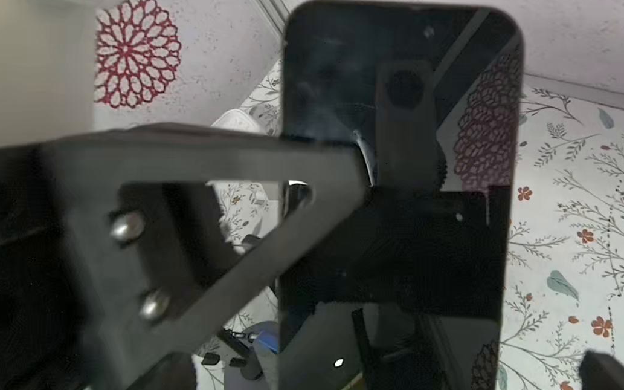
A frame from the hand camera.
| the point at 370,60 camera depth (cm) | 11.7 |
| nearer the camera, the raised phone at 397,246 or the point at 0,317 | point at 0,317 |
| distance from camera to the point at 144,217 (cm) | 12.1 |
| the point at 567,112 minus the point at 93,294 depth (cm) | 33.0 |
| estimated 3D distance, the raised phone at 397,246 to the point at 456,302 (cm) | 2.6 |
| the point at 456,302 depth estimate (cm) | 12.8 |
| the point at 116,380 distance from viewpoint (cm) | 11.4 |
